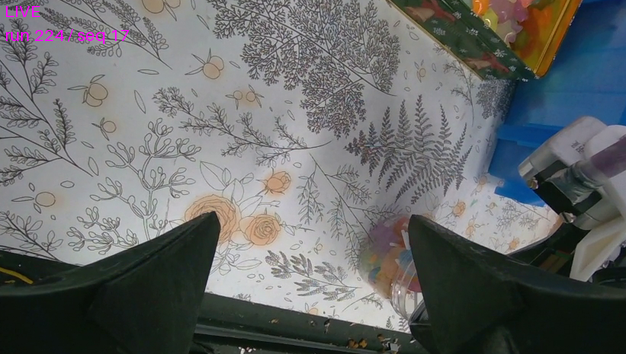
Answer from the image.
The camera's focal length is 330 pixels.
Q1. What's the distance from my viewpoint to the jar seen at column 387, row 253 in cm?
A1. 29.1 cm

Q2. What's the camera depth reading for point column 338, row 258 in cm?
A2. 30.0 cm

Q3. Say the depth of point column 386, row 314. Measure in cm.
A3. 35.2 cm

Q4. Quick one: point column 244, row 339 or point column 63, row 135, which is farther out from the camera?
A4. Point column 244, row 339

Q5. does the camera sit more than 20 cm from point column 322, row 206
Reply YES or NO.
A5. YES

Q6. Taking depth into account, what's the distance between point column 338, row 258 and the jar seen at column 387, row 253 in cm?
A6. 4.4 cm

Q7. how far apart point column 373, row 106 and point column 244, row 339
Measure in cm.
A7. 22.8 cm

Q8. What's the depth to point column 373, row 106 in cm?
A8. 27.5 cm

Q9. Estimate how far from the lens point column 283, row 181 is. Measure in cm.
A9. 25.5 cm

